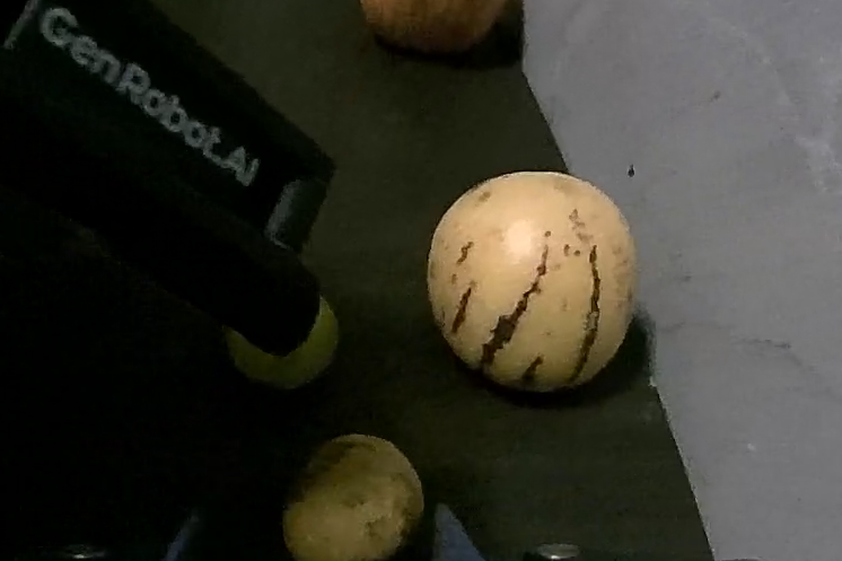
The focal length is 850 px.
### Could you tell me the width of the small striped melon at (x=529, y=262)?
5.0 centimetres, roughly.

